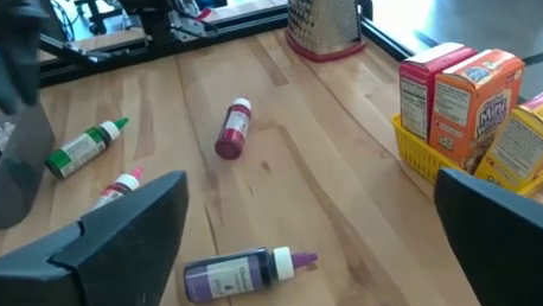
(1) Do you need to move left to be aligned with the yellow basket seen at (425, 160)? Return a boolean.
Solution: False
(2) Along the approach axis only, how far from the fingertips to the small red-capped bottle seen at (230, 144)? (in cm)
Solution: 34.4
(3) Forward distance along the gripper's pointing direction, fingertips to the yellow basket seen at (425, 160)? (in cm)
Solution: 28.0
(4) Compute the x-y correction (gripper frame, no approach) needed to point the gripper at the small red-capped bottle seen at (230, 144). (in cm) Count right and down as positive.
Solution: -7.8, 13.7
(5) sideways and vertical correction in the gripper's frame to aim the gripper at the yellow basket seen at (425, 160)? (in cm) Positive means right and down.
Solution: 14.0, 12.9
